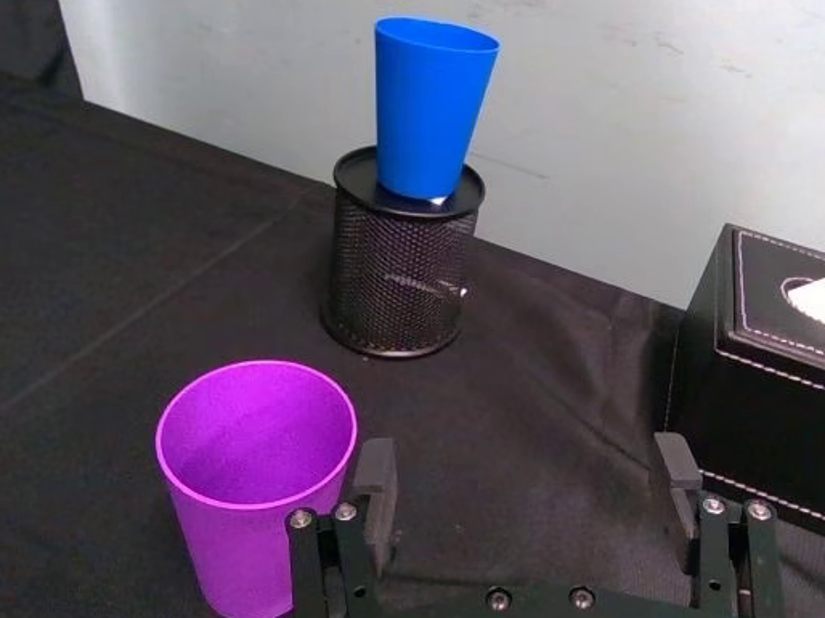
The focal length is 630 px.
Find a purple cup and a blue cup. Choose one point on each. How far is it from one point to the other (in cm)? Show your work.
Purple cup: pixel (259, 435), depth ≈ 24.5 cm
Blue cup: pixel (434, 66), depth ≈ 29.4 cm
Gap across the image ≈ 17.1 cm
Depth gap = 29.4 - 24.5 = 4.9 cm
Total distance = √(gap across the image² + depth gap²) = √(17.1² + 4.9²) = 17.8 cm
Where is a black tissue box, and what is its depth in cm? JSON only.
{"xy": [808, 416], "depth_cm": 28.5}
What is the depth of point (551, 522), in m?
0.290
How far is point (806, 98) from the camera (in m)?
0.618
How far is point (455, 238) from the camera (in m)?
0.339
